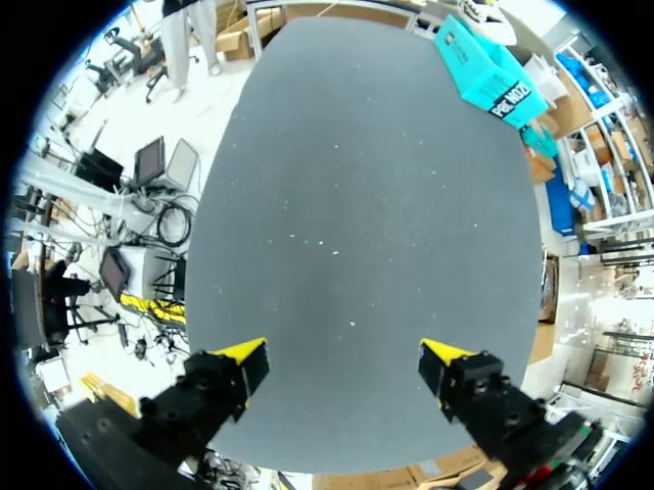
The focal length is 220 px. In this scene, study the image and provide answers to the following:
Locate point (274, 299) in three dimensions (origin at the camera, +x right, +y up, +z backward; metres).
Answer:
(-0.086, -0.050, -0.268)

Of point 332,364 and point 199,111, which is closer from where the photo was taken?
point 332,364

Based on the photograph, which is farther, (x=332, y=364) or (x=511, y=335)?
(x=511, y=335)

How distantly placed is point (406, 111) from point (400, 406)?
0.513m

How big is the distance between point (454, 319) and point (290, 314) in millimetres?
245

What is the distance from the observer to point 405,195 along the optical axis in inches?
11.71

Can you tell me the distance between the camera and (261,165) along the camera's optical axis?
0.278 m

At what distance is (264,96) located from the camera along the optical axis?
28.6cm

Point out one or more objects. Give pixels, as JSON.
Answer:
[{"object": "shoebox", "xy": [489, 76]}]

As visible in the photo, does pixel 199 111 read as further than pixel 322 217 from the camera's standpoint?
Yes

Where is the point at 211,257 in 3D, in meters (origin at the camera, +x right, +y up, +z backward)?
(-0.182, 0.005, -0.262)

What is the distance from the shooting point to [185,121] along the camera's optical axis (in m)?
0.948

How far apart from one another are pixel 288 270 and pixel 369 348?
153 millimetres

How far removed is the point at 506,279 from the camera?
0.314 metres

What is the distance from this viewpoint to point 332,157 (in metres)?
0.290

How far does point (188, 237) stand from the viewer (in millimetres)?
857

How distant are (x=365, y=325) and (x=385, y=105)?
1.227 feet

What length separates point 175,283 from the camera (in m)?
0.842
